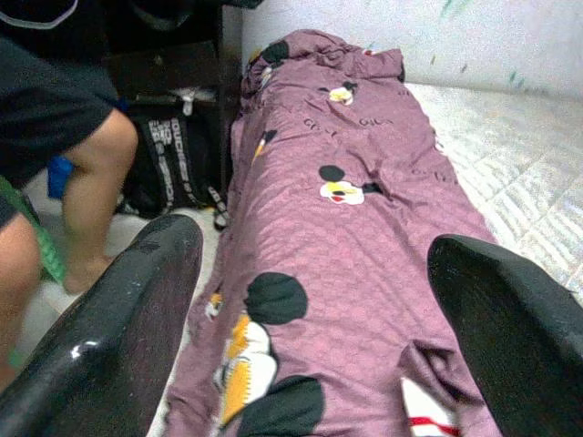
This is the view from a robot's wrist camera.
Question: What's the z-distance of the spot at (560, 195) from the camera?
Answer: Around 83.6 cm

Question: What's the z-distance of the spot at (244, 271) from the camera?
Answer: Around 61.7 cm

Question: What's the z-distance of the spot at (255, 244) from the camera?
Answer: Around 63.1 cm

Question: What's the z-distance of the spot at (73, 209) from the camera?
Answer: Around 83.8 cm

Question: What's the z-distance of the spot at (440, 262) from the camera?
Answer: Around 9.6 cm

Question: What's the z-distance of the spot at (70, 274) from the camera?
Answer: Around 94.2 cm

